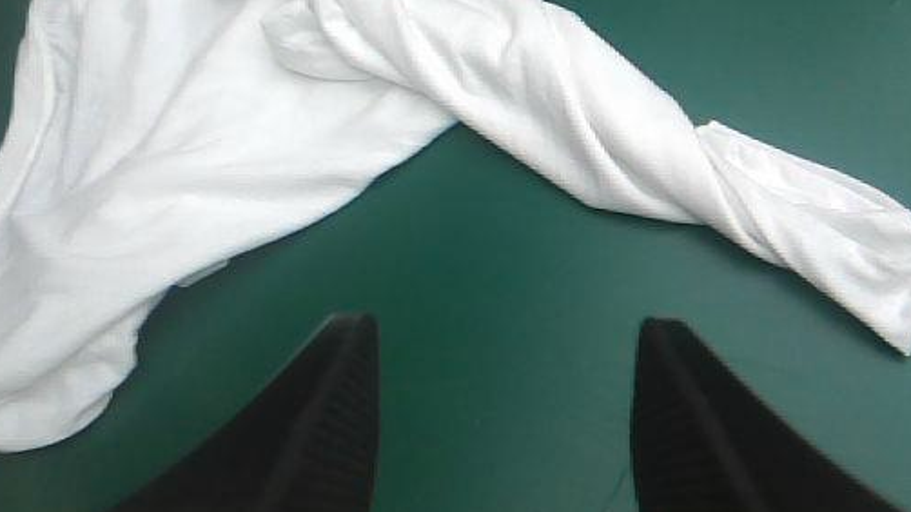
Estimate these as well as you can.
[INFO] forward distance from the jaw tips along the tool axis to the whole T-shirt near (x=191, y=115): 36.9 centimeters
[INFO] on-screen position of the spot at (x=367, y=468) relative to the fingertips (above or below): below
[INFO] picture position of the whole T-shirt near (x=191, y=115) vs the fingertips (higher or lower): higher
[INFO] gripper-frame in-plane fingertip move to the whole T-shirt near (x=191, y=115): 17.1 centimeters left / 8.8 centimeters down
